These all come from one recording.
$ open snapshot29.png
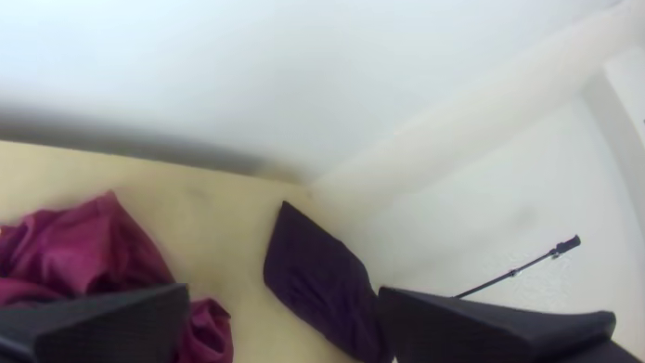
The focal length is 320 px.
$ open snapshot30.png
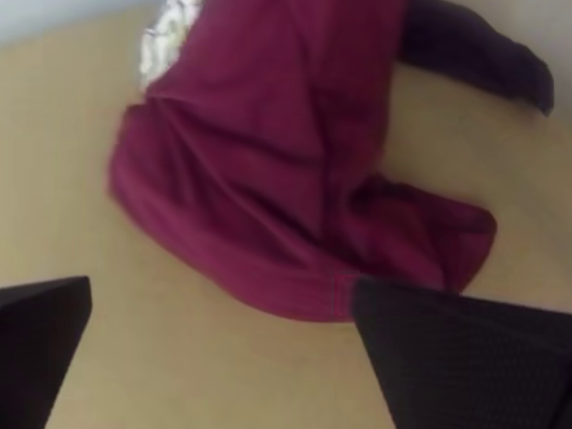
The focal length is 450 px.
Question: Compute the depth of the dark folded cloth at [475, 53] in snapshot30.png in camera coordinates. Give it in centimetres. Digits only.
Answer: 50.4

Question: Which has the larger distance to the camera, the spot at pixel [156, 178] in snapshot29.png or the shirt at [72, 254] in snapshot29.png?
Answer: spot at pixel [156, 178] in snapshot29.png

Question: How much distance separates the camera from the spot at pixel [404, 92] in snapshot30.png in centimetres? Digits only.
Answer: 48.1

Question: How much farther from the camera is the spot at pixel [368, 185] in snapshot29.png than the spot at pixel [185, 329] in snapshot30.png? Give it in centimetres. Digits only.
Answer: 96.4

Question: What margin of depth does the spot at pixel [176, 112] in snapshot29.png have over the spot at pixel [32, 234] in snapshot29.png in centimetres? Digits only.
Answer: 27.8

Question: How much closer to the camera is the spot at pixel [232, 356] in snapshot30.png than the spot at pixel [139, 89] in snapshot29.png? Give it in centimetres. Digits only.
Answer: 9.7

